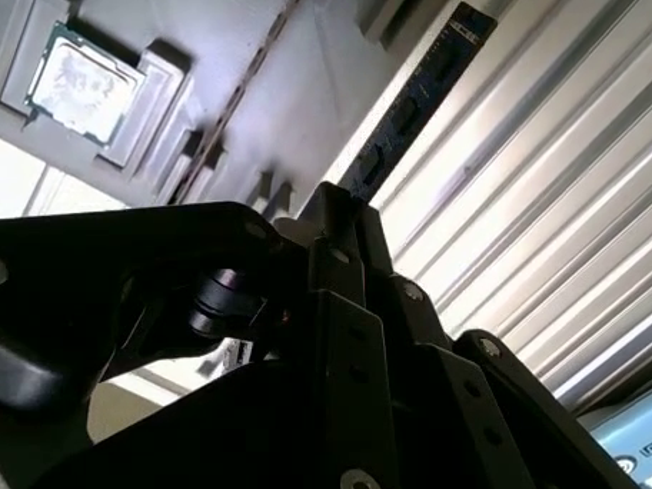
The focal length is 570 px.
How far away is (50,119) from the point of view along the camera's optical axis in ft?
0.78

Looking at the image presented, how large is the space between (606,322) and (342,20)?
0.21 m

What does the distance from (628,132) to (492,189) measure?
63 mm

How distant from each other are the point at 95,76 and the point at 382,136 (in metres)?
0.13

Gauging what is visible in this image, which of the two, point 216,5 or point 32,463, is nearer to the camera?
point 32,463

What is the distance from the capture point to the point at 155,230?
0.10 metres

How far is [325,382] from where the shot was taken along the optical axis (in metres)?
0.08

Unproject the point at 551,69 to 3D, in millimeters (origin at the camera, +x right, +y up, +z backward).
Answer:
(95, 74, -239)

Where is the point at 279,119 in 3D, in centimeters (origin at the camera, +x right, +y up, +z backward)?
(-2.0, 5.3, -24.2)

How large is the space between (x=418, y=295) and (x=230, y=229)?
43mm

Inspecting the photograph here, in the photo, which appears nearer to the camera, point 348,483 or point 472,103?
point 348,483

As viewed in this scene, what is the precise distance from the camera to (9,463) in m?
0.06

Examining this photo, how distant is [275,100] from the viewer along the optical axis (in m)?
0.24

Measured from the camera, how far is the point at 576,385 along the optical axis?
333 millimetres

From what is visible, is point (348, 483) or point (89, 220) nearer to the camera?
point (348, 483)

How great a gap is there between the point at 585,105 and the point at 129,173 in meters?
0.20

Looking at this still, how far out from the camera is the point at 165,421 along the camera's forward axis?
71 millimetres

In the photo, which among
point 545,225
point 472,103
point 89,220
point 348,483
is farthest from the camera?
point 545,225

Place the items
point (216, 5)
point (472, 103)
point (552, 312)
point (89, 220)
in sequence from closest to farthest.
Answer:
point (89, 220) → point (216, 5) → point (472, 103) → point (552, 312)

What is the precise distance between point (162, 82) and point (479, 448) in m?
0.19

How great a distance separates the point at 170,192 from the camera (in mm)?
235

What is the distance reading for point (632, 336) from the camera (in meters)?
0.31

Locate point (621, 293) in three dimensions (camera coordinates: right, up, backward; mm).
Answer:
(155, -26, -299)
